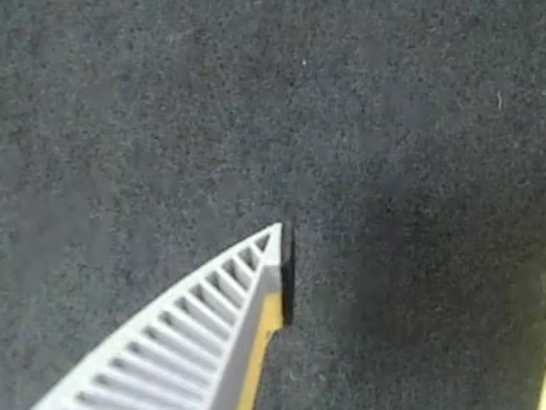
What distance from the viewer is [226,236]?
15.6cm

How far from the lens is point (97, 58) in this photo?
162 mm

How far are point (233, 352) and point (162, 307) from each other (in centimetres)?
1.5

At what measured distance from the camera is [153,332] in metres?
0.100

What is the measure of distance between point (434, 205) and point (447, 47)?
0.037 meters

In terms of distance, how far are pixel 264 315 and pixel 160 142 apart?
63 millimetres

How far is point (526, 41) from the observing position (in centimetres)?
14.2

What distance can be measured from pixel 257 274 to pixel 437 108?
63 millimetres

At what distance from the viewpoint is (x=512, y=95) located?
0.143 meters

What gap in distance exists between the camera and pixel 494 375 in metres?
0.145

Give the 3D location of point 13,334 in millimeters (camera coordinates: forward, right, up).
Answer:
(166, -62, -31)

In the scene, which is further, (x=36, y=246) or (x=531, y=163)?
(x=36, y=246)

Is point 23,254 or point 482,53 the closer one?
point 482,53

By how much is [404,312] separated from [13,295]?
0.095 meters

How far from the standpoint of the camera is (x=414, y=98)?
14.7 cm

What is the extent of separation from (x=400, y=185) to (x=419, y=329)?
0.108 ft

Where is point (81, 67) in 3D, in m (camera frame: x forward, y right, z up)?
(0.162, -0.047, 0.034)

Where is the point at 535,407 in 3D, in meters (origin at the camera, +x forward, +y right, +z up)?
(0.143, 0.058, -0.044)

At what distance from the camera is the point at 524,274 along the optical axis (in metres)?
0.143

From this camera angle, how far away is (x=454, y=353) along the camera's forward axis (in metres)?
0.146
